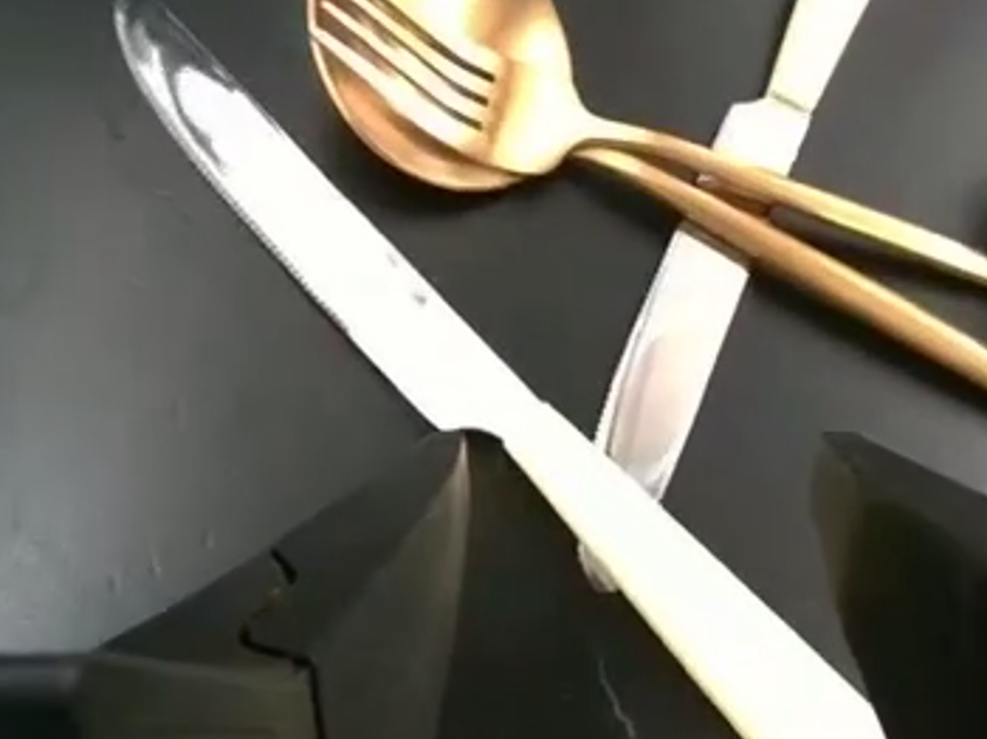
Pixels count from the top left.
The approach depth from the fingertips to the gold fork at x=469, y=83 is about 3 inches.
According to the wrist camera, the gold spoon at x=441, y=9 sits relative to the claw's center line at 2 inches up.
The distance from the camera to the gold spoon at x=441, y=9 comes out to 6 inches.
